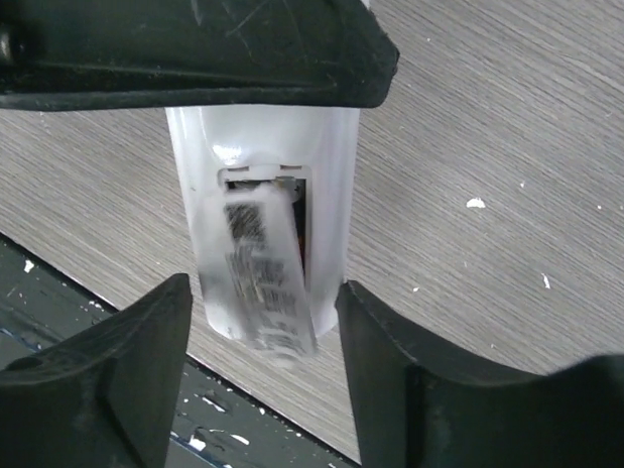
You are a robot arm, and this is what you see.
Could you estimate how far the point at (364, 324) is from the camera? A rough figure will do.
Approx. 0.11 meters.
Say how far the point at (310, 174) is from the point at (364, 324). A rough figure will do.
Approx. 0.04 meters.
closer to camera: the point at (259, 185) or the point at (556, 135)?
The point at (259, 185).
How far into the scene is the point at (310, 174), counting from the camera? A rough figure will do.
Approx. 0.11 meters.
